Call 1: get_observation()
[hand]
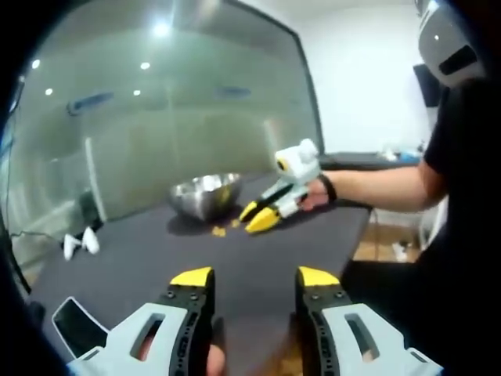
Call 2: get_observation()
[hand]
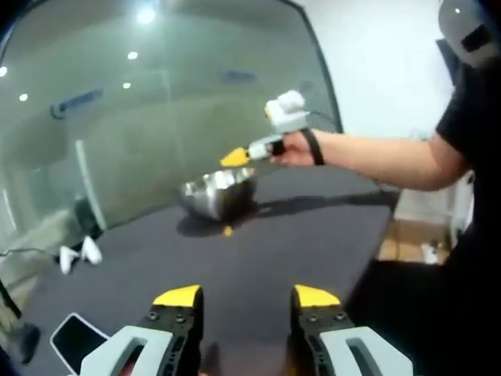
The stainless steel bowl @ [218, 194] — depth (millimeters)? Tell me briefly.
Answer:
It's 347 millimeters away.
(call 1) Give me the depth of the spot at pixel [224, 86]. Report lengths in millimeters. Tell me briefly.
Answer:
Depth: 791 millimeters.
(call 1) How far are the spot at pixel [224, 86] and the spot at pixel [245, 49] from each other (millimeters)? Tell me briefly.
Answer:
Around 395 millimeters.
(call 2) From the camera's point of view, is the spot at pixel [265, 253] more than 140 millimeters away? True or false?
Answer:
True
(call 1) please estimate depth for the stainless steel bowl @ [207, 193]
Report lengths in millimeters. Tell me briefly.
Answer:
About 319 millimeters from the camera.
